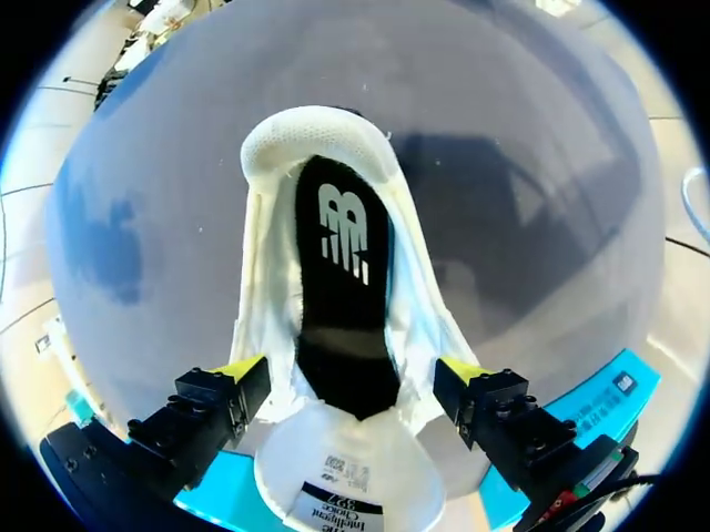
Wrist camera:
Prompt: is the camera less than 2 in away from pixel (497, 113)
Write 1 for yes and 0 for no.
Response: 0

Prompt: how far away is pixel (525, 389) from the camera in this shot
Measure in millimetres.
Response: 61 mm

